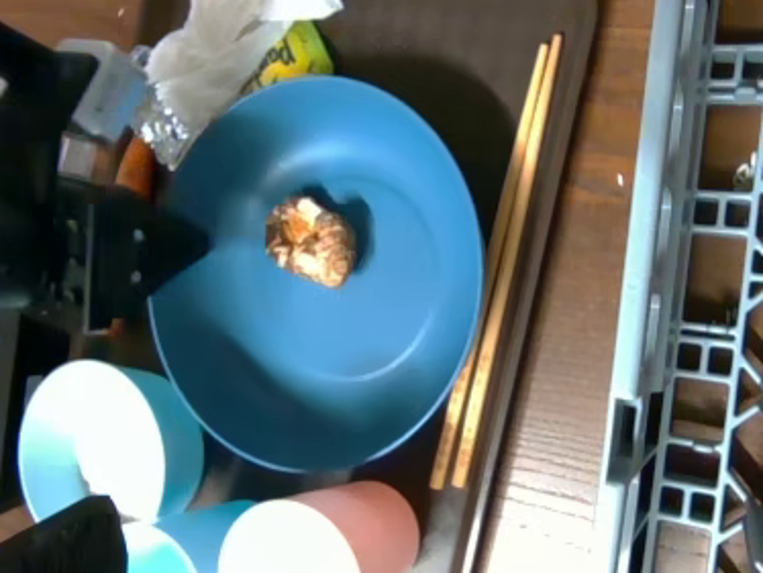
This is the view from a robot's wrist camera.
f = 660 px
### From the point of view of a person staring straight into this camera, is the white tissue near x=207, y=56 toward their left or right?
right

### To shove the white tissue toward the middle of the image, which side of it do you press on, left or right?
left

